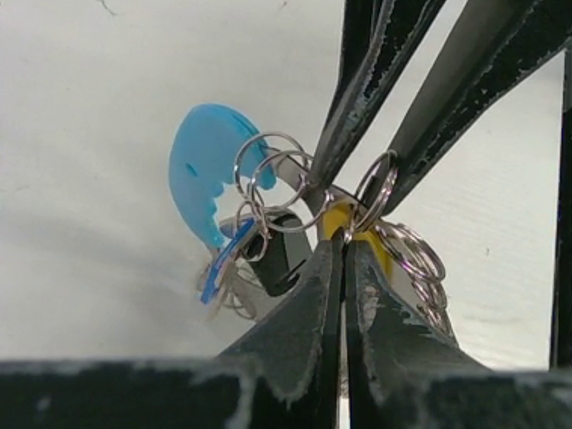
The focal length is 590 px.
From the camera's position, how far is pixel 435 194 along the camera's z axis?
1.143ft

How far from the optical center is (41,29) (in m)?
0.349

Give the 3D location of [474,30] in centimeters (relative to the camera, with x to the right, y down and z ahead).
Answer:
(4.4, -4.3, 13.1)

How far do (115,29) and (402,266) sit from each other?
0.273 meters

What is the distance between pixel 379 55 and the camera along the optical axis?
123 millimetres

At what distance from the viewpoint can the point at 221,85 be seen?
0.353 meters

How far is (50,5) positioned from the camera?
0.357m

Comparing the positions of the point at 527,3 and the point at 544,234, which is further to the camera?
the point at 544,234

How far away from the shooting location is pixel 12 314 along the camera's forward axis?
29.1 centimetres

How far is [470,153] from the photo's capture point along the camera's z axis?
363 millimetres

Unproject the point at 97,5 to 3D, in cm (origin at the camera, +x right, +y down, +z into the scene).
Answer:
(-11.3, -12.7, 36.2)

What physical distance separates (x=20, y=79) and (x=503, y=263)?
0.292 metres

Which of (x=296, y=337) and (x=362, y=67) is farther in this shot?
(x=362, y=67)

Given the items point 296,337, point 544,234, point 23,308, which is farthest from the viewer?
point 544,234

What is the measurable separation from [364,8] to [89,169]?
0.210m

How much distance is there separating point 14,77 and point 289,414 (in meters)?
0.340

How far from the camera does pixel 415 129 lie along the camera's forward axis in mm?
138

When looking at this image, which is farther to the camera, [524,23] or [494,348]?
[494,348]

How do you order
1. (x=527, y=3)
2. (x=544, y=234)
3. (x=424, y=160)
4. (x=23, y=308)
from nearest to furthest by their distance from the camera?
(x=527, y=3) → (x=424, y=160) → (x=23, y=308) → (x=544, y=234)

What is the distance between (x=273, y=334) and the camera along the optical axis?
0.294 ft

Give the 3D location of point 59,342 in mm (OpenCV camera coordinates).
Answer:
(-104, 59, 289)

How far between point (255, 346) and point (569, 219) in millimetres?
328

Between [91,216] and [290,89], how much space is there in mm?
136
